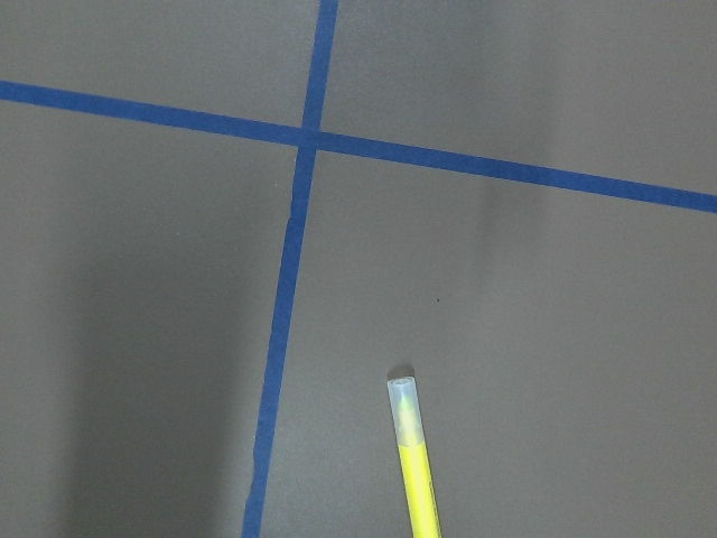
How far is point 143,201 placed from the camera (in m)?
0.282

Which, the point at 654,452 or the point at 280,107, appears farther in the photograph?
the point at 654,452

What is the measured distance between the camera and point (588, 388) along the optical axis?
0.302m

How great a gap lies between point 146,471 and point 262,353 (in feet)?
0.304

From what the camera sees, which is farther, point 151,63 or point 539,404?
point 539,404

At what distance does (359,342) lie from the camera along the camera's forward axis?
0.292 m

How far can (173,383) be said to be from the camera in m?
0.287

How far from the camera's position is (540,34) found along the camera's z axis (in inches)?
11.40

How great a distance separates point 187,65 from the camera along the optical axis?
0.279 metres

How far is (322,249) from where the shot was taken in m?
0.289

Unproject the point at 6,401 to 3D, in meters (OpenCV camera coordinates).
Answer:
(-0.194, 0.074, 0.283)

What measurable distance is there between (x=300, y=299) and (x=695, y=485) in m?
0.261

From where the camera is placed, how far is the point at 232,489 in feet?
0.960

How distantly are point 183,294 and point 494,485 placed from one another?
21.0cm

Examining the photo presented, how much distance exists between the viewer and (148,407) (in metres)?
0.287

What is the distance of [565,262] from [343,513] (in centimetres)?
19.3

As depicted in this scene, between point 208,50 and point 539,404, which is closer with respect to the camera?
point 208,50

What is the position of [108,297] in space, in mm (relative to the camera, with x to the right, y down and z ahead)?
(-137, 17, 283)

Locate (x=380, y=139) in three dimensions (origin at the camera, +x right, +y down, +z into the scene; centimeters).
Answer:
(1.2, -7.1, 28.7)

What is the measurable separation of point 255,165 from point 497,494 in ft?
0.770

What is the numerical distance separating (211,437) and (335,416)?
0.232 ft
